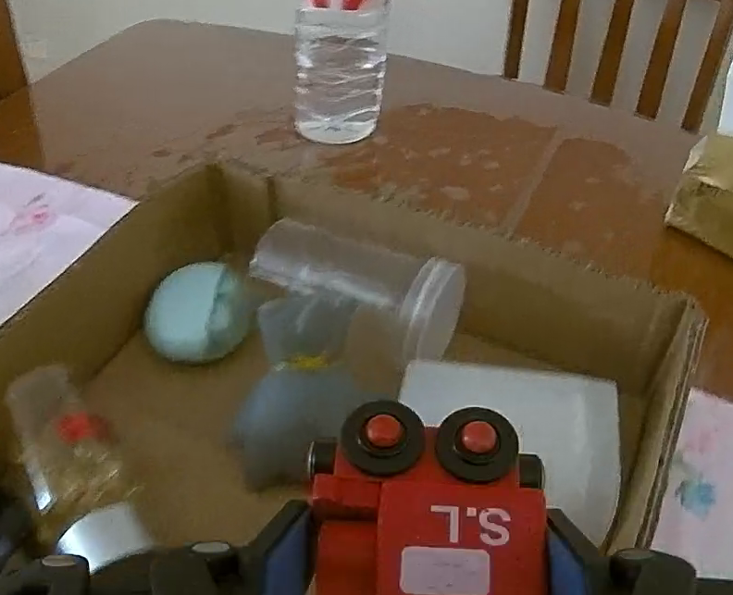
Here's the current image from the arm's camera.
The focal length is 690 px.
From the viewpoint of this photo, pixel x=11, y=358 is 10.3 in away.
The segment joining pixel x=592, y=155 and pixel x=467, y=146 has a length of 3.8 in.
Pixel x=202, y=88 appears at a camera distance of 22.3 in.
For pixel x=60, y=6 versus pixel x=467, y=146, closer to the camera is pixel x=467, y=146.
The estimated distance from pixel x=60, y=6 to pixel x=375, y=17 is 60.0 in.
Judging by eye, pixel x=71, y=34 is 63.8 in from the camera.
